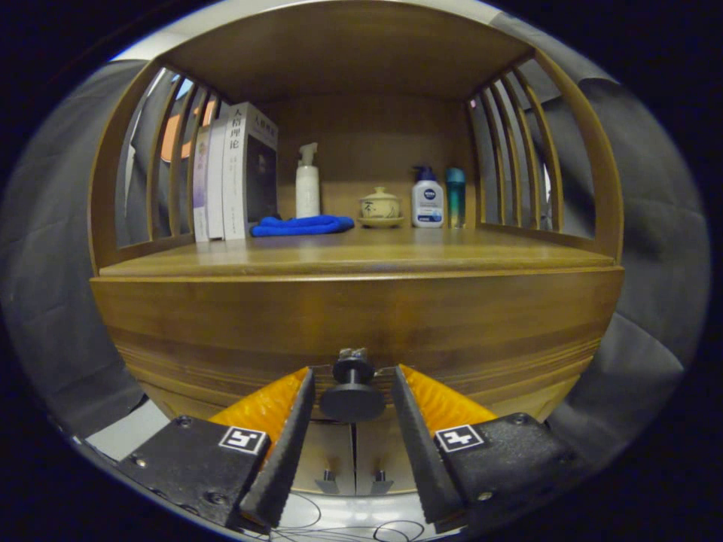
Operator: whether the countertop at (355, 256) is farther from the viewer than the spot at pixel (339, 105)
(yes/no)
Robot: No.
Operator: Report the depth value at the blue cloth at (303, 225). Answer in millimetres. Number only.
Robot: 345
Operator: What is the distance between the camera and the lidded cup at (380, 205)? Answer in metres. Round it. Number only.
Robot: 0.40
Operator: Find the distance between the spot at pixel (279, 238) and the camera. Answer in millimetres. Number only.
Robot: 305
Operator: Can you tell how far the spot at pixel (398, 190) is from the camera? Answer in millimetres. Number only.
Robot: 464
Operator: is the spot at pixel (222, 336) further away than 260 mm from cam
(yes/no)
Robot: No.
